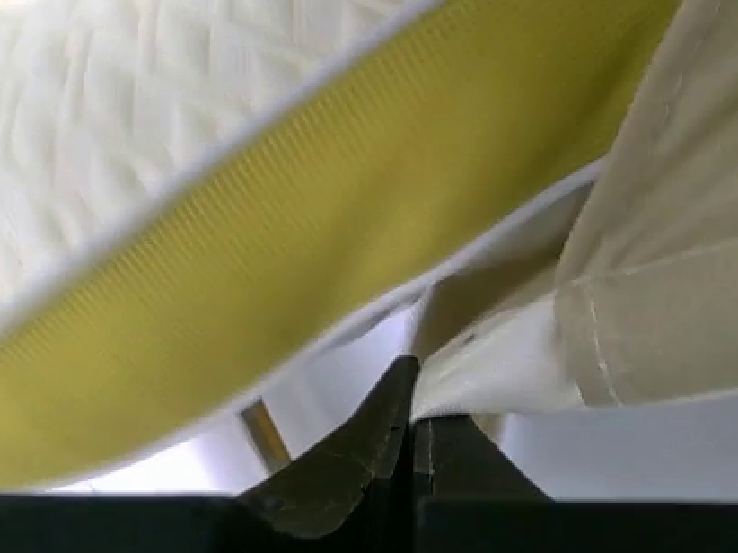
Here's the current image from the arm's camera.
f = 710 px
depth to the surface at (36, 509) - 3.5 cm.
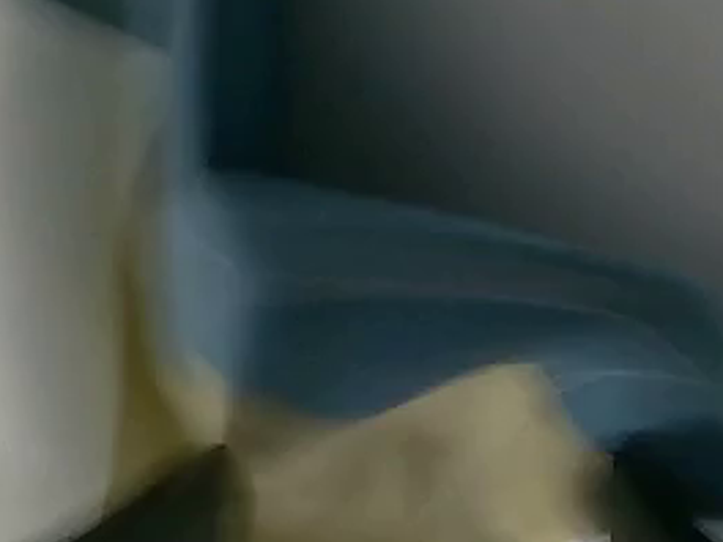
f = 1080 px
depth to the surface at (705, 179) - 11.6 cm.
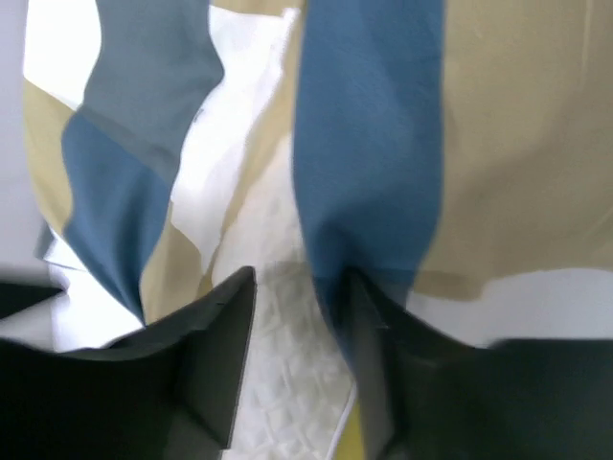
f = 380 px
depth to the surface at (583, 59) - 11.0 cm.
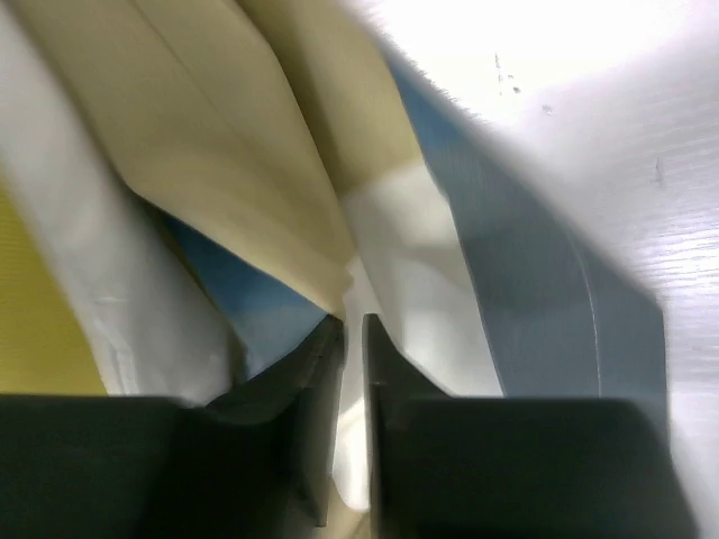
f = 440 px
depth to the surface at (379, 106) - 15.7 cm.
